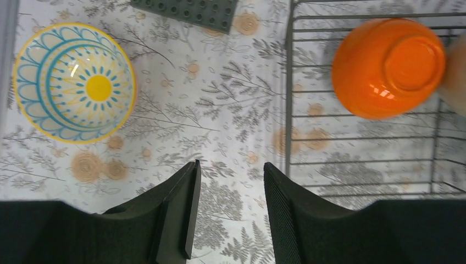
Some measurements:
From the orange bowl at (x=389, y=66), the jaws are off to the left as seen in the photo.
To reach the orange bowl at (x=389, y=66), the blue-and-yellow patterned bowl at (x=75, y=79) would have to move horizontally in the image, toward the right.
